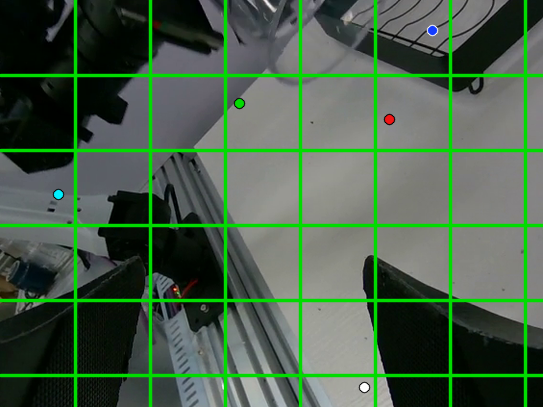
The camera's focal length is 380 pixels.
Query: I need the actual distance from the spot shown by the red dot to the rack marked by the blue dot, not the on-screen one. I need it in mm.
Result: around 136mm
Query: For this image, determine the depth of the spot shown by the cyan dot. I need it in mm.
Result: around 438mm
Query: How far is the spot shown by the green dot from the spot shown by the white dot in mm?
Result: around 540mm
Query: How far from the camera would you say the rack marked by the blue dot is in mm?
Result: around 484mm
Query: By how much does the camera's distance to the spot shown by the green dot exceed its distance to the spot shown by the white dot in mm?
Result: around 389mm
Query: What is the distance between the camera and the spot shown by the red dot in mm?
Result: around 458mm
